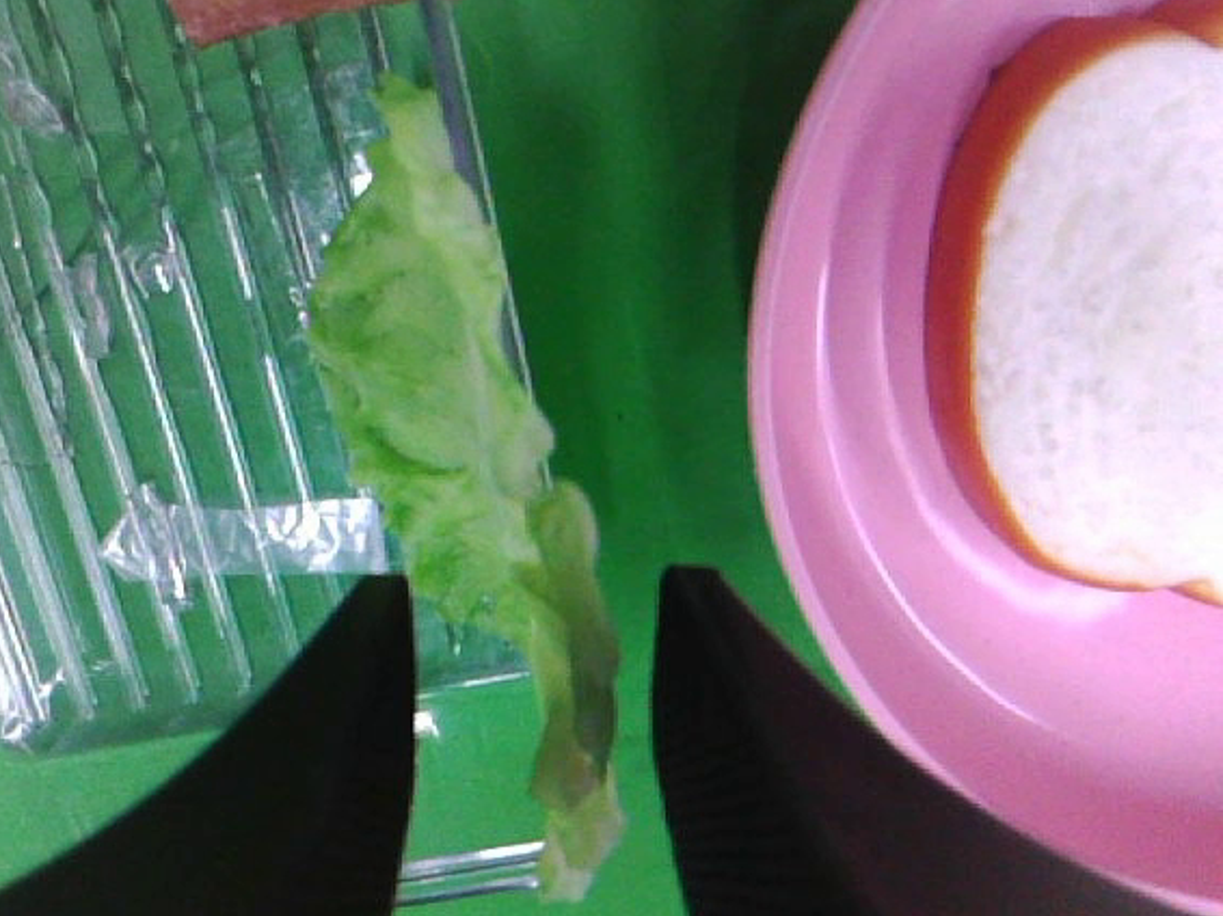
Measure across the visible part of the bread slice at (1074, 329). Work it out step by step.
Real size ~ 9.2 cm
Edge pixels: (1074, 20), (1074, 577)
Size in pixels = 577 - 20 = 557 px
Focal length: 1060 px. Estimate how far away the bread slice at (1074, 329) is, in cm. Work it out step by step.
Distance from the camera = focal length * real size / size in pixels = 1060 * 9.2 / 557 = 17.5 cm
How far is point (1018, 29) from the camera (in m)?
0.17
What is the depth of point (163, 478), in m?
0.21
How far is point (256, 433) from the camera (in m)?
0.20
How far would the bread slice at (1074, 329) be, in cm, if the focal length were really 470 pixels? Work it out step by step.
Distance from the camera = focal length * real size / size in pixels = 470 * 9.2 / 557 = 7.8 cm
